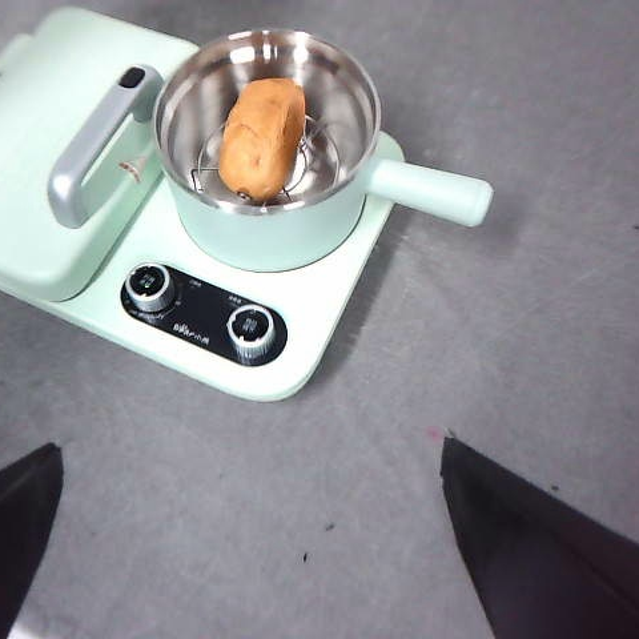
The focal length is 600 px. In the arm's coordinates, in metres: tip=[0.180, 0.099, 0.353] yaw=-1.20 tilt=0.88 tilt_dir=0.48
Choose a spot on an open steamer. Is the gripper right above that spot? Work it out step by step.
Open steamer: pixel (268, 148)
Spot straight below the gripper: (308, 594)
Error right in the image ≈ -0.012 m
Error up in the image ≈ 0.264 m
Image right, in the arm's axes = (cos(yaw), sin(yaw)) = (cos(-1.20), sin(-1.20)) = (0.362, -0.932)
Image up, in the arm's axes = (-sin(yaw), cos(yaw)) = (0.932, 0.362)
Move = error right × image right + error up × image up = -0.012 × (0.362, -0.932) + 0.264 × (0.932, 0.362) = (0.242, 0.107) m
Target = tip + move = (0.180, 0.099) + (0.242, 0.107) = (0.422, 0.206) m
Length of the move = √(0.242² + 0.107²) = 0.265 m
Lined up (within 0.02 m)? 0.265 ≥ 0.02, so no
